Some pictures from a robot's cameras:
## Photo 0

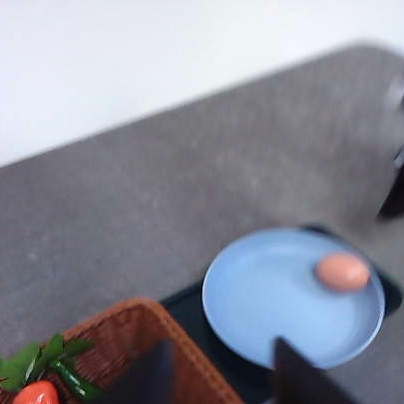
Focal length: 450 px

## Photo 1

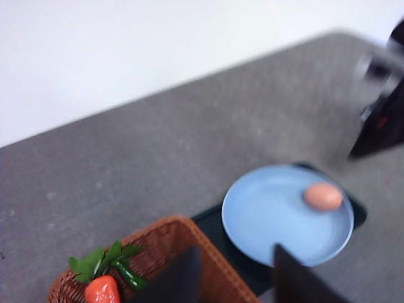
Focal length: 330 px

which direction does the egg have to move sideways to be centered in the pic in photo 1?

Left.

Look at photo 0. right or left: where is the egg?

Right.

